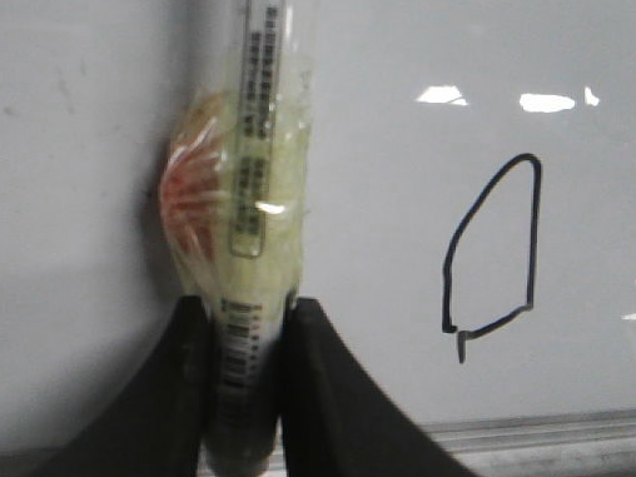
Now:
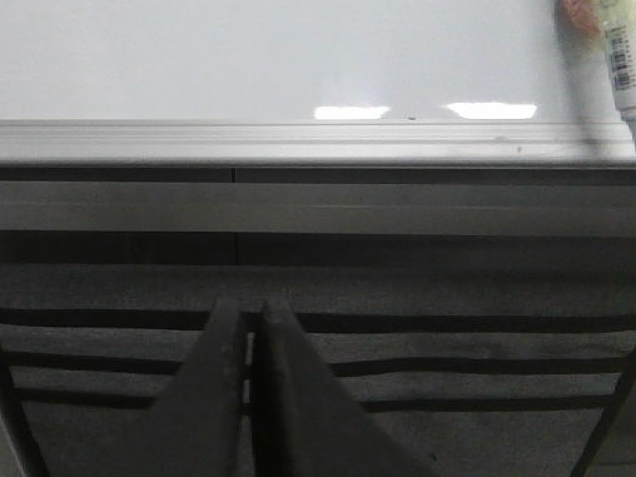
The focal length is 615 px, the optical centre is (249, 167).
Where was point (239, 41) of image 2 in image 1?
out of view
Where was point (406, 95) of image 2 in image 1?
out of view
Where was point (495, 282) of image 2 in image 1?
out of view
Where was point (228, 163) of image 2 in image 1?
out of view
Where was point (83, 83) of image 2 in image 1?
out of view
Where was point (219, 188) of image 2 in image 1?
out of view
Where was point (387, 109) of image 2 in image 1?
out of view
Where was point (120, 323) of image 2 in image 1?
out of view
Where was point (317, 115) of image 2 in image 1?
out of view
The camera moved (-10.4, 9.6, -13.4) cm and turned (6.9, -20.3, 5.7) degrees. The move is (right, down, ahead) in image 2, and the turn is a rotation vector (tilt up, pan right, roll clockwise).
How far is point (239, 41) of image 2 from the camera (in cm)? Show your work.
Same point in image 1: out of view, so can't triangulate
Depth by eye ≈ 26.8 cm
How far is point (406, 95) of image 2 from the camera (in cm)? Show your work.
Same point in image 1: out of view, so can't triangulate
Depth by eye ≈ 26.6 cm
